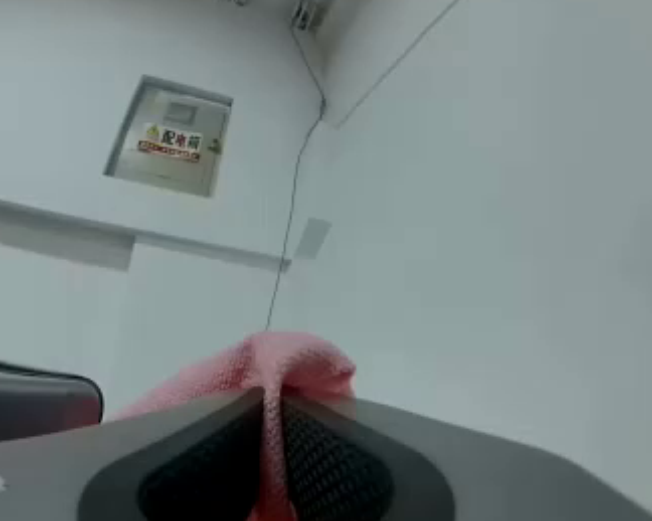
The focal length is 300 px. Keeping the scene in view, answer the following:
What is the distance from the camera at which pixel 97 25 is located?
40.42 inches

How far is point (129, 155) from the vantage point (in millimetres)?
1092

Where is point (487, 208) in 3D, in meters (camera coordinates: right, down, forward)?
(0.366, -0.112, 0.654)

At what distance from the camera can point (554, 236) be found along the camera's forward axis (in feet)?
1.673

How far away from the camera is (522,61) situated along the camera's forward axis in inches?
22.90

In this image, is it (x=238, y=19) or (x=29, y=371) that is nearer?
(x=29, y=371)

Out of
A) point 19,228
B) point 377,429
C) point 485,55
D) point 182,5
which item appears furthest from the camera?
point 182,5

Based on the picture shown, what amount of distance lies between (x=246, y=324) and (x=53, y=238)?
92.8cm

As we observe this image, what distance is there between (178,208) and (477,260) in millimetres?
1067

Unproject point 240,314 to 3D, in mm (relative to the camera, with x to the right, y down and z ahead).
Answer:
(-351, 231, 1225)

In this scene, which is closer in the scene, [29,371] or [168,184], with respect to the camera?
[29,371]

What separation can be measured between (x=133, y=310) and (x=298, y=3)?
193.0 cm

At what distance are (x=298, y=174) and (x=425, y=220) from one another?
0.770 meters

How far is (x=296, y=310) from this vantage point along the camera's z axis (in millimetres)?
1305

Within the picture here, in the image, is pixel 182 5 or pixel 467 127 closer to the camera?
pixel 467 127

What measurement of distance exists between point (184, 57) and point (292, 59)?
62.7 centimetres

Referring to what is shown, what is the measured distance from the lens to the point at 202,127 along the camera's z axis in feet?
4.153

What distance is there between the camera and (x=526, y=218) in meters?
0.569

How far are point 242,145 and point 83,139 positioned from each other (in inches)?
28.07

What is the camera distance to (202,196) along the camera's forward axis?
3.991ft

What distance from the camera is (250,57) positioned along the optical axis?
141.4 cm

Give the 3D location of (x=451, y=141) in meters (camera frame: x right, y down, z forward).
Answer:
(0.345, -0.311, 0.770)

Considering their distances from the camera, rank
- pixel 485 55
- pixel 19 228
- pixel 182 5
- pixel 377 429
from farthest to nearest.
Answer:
pixel 182 5 → pixel 19 228 → pixel 485 55 → pixel 377 429
